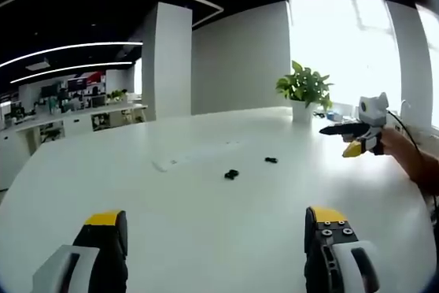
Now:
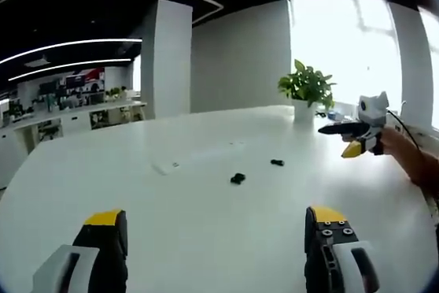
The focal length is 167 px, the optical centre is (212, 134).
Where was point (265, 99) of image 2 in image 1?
[265, 101]
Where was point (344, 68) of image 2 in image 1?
[343, 68]
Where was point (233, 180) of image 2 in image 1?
[227, 176]
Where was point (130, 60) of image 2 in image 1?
[131, 63]
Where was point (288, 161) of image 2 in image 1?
[284, 159]
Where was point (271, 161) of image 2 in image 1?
[265, 159]
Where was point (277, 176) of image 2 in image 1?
[271, 173]
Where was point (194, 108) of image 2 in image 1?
[195, 110]
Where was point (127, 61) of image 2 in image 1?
[128, 64]
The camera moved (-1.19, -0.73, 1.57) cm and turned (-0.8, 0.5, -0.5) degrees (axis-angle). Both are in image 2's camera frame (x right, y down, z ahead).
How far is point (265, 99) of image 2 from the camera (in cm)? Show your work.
Same point in image 1: (265, 101)
Lens distortion: small
Corrected for the turn = (265, 101) rotated by (0.8, -0.5, 0.5) degrees = (264, 99)
Shift in x = 264 - 265 = -1 px, too small to triangulate
Depth ≈ 253.4 cm
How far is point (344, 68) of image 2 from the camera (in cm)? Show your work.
Same point in image 1: (343, 68)
Lens distortion: too large to triangulate
Depth ≈ 160.6 cm
